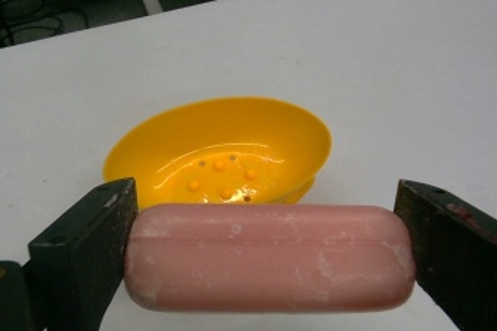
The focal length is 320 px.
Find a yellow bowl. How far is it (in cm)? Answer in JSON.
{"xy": [229, 149], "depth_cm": 21.3}
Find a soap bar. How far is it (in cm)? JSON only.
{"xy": [223, 257], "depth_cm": 7.7}
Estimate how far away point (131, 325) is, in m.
0.183
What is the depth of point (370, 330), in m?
0.184
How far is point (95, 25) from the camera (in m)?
1.485
